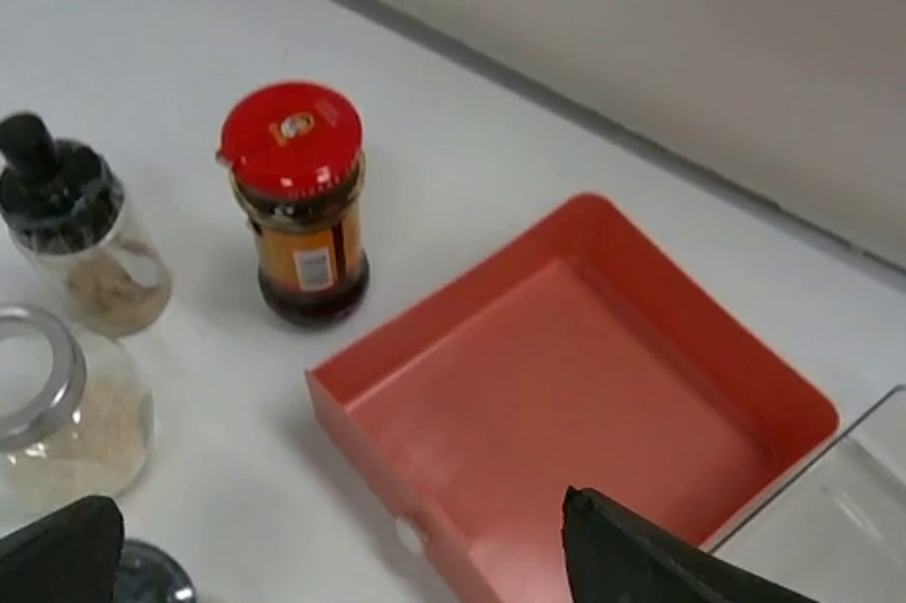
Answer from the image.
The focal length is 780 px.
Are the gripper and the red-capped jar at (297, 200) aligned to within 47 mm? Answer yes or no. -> No
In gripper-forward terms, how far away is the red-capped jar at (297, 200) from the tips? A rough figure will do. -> 0.21 m
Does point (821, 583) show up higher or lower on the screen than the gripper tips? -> Lower
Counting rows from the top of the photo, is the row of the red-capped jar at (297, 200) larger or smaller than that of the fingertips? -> Smaller
